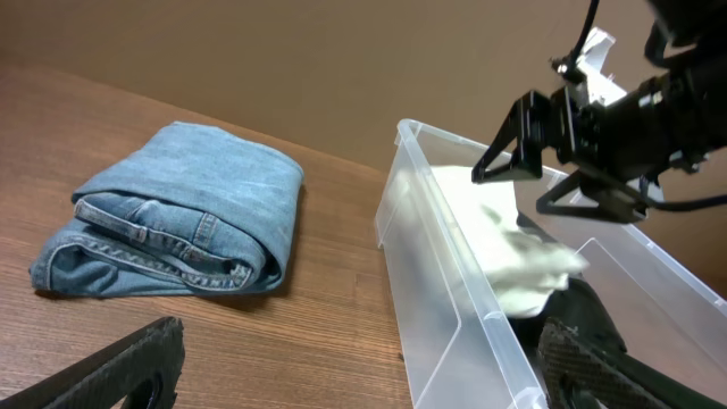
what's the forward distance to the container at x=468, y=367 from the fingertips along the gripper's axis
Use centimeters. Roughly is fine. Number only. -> 8
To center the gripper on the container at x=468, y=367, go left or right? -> right
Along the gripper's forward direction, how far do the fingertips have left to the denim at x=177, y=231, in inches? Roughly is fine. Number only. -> 7
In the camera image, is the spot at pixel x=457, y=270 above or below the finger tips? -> above
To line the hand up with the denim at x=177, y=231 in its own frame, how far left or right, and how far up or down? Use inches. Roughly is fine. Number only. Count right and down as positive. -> -6, 3
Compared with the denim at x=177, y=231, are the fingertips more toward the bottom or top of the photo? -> bottom
